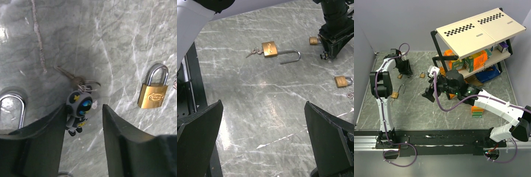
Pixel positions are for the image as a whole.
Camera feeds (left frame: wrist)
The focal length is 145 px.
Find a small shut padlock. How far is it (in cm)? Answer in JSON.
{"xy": [153, 92], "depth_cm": 18.0}
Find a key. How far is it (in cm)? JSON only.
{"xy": [67, 74], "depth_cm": 14.0}
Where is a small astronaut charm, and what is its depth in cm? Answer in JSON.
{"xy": [77, 112], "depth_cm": 13.6}
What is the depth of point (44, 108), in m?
0.14
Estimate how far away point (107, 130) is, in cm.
11.0
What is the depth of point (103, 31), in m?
0.14
